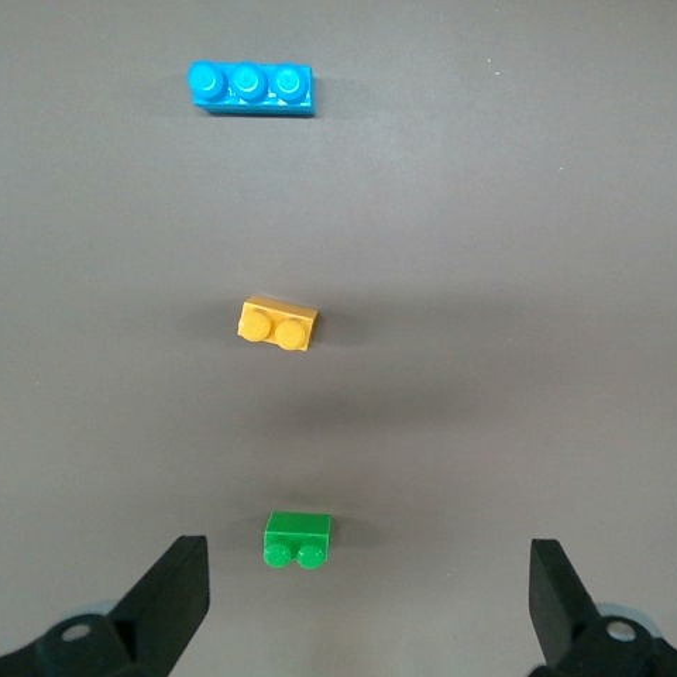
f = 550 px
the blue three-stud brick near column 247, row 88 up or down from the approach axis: Up.
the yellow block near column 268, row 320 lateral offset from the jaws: 0.109 m to the left.
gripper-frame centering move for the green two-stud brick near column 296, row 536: 0.098 m to the left, 0.159 m down.
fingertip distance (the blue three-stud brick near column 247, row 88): 0.392 m.
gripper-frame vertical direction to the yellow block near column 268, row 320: Up.
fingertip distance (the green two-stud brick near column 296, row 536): 0.406 m.
